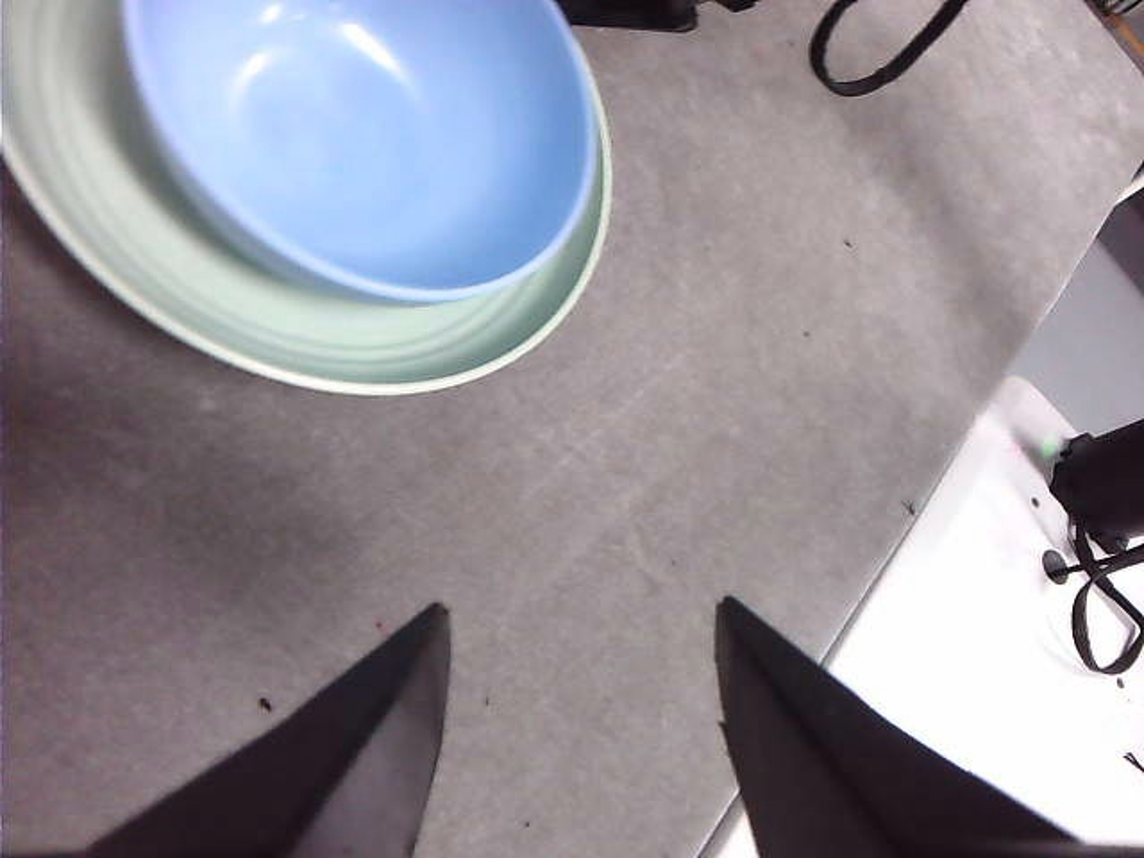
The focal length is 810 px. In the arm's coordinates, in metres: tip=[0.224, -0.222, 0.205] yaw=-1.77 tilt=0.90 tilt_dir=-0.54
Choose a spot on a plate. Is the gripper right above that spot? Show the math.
Plate: pixel (324, 329)
Where the gripper would land: (378, 750)
Error right in the image ~ -0.041 m
Error up in the image ~ 0.139 m
Image right, in the arm's axes = (cos(yaw), sin(yaw)) = (cos(-1.77), sin(-1.77)) = (-0.198, -0.980)
Image up, in the arm's axes = (-sin(yaw), cos(yaw)) = (0.980, -0.198)
Move = error right * image right + error up * image up = -0.041 * (-0.198, -0.980) + 0.139 * (0.980, -0.198) = (0.144, 0.013) m
Goal = tip + move = (0.224, -0.222) + (0.144, 0.013) = (0.368, -0.209) m
Distance to move = sqrt(0.144**2 + 0.013**2) = 0.145 m
Lined up (within 0.02 m)? 0.145 >= 0.02, so no
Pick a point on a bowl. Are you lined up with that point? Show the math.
Bowl: pixel (360, 126)
Where the gripper would land: (378, 750)
Error right in the image ~ -0.040 m
Error up in the image ~ 0.234 m
Image right, in the arm's axes = (cos(yaw), sin(yaw)) = (cos(-1.77), sin(-1.77)) = (-0.198, -0.980)
Image up, in the arm's axes = (-sin(yaw), cos(yaw)) = (0.980, -0.198)
Move = error right * image right + error up * image up = -0.040 * (-0.198, -0.980) + 0.234 * (0.980, -0.198) = (0.237, -0.007) m
Goal = tip + move = (0.224, -0.222) + (0.237, -0.007) = (0.461, -0.229) m
Distance to move = sqrt(0.237**2 + (-0.007)**2) = 0.237 m
Lined up (within 0.02 m)? 0.237 >= 0.02, so no
